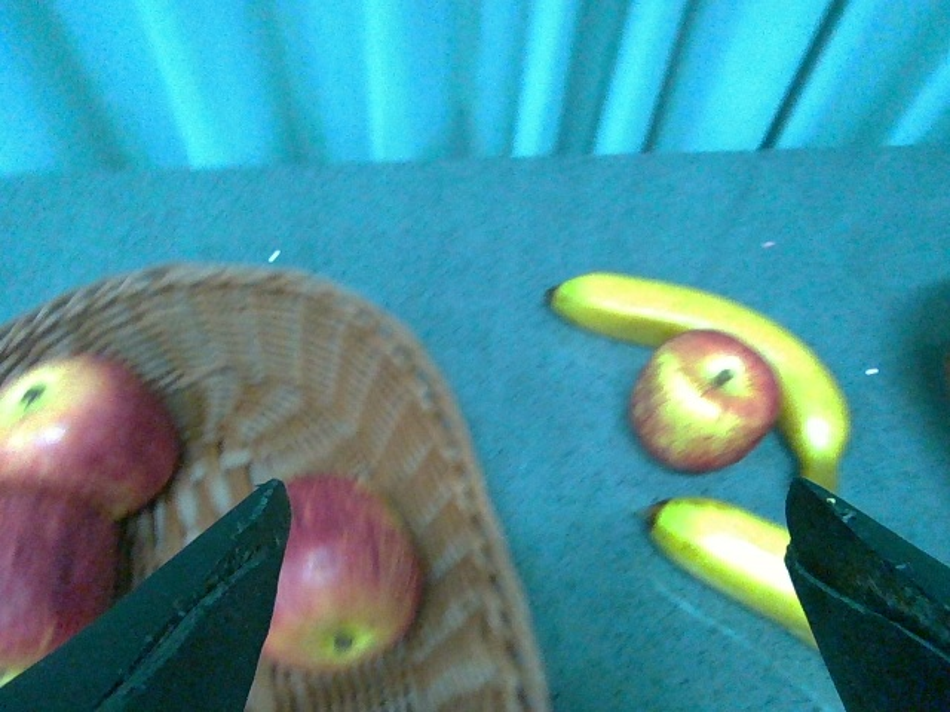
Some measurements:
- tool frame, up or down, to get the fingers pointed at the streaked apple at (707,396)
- The gripper should go down.
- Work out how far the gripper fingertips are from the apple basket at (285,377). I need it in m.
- 0.24 metres from the fingertips.
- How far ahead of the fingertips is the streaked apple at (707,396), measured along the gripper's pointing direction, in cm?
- 16 centimetres from the fingertips.
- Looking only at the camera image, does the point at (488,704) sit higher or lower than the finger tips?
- In the camera image, the point at (488,704) appears lower than the finger tips.
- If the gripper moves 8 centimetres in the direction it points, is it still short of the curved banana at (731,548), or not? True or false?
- true
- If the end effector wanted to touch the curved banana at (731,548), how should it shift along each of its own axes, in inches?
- It's 4 inches right, 5 inches down and 4 inches forward.
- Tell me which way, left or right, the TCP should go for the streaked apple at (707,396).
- That's right.
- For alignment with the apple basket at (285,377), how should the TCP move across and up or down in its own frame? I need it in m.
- The sideways and vertical offset from the gripper's axis to the apple basket at (285,377) is 0.11 metres left and 0.10 metres down.
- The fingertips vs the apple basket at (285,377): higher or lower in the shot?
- In the shot, the fingertips appear lower than the apple basket at (285,377).
